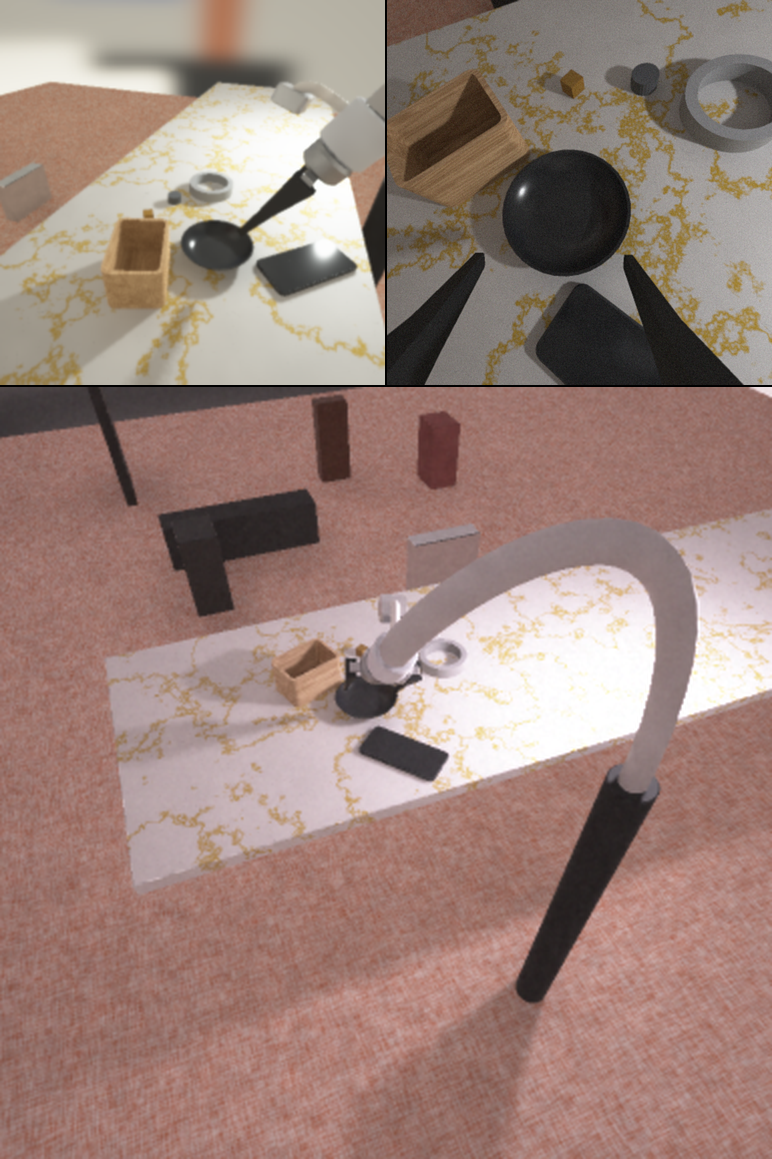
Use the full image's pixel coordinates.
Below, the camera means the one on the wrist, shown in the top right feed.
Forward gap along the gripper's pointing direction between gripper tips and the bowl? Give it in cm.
9.7

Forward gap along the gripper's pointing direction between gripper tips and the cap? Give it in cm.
15.1

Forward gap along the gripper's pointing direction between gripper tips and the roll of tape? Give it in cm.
14.0

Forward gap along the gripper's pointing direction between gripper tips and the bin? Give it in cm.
15.5

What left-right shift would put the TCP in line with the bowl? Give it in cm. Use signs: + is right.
0.8

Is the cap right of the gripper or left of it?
right

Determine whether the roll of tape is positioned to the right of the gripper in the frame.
yep

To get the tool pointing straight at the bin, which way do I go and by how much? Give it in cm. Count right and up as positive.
[-13.0, 7.4]

